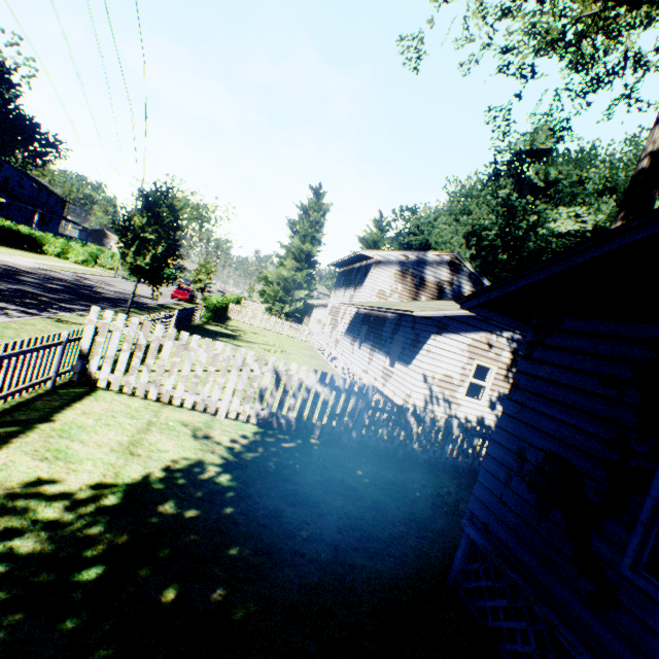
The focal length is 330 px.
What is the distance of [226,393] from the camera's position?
28.3 ft

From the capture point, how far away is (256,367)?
8719 millimetres

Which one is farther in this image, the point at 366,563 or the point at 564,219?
the point at 564,219

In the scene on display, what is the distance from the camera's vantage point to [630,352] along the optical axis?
3748mm

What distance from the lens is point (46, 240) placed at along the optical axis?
3841cm

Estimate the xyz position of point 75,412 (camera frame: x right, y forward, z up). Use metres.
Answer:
(-5.15, 6.68, -1.68)

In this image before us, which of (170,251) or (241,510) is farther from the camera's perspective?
(170,251)

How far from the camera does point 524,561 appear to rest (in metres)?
4.17

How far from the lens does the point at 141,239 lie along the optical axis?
15.6m

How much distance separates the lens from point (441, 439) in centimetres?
1011

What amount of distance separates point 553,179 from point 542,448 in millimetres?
38186

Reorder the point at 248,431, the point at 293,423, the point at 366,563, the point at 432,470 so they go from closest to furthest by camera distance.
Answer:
the point at 366,563 < the point at 248,431 < the point at 293,423 < the point at 432,470

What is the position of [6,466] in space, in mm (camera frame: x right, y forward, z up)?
(-4573, 4668, -1947)

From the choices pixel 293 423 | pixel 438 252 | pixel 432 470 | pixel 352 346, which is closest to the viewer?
pixel 293 423

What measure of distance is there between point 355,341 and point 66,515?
17.2 metres

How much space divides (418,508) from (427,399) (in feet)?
18.5

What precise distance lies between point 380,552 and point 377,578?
0.61 m

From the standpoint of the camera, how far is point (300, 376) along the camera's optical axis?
8984 mm

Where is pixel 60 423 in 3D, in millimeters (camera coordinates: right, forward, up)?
(-5002, 6121, -1750)

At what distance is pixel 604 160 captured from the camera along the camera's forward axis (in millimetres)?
33219

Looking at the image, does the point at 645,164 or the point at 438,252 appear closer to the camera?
the point at 645,164

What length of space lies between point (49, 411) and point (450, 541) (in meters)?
8.23

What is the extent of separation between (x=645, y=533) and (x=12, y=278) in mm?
25747
